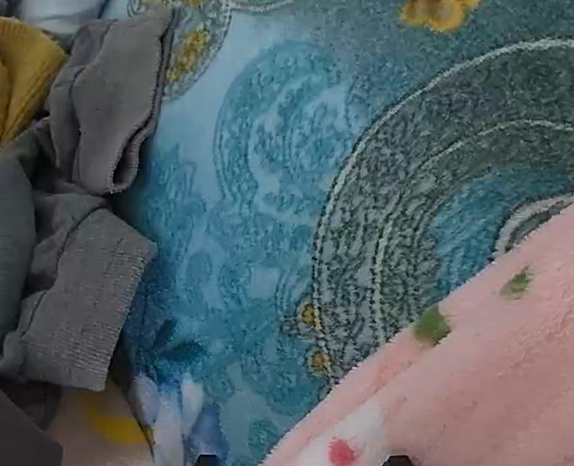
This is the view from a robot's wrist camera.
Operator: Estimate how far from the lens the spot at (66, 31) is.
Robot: The camera is separated from the spot at (66, 31) by 0.299 metres.
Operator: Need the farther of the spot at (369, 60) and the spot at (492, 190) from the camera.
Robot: In this photo, of the spot at (369, 60) and the spot at (492, 190), the more distant one is the spot at (369, 60).
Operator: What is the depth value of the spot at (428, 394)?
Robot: The distance between the camera and the spot at (428, 394) comes out to 0.109 metres.
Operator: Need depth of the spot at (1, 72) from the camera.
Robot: The spot at (1, 72) has a depth from the camera of 0.281 metres.
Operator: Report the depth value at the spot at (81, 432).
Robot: The estimated depth of the spot at (81, 432) from the camera is 0.215 metres.
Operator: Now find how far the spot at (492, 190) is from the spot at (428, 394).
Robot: The spot at (428, 394) and the spot at (492, 190) sit about 0.060 metres from each other.
